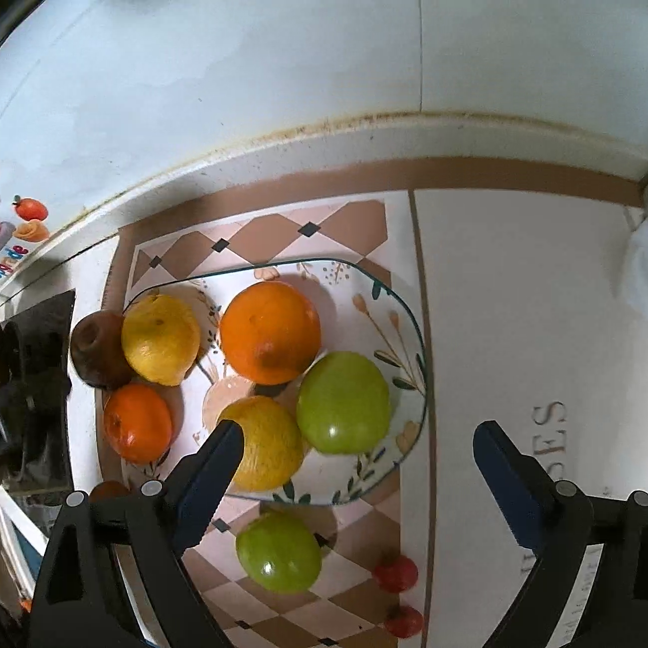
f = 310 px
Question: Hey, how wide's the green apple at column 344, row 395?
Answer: 4.8 cm.

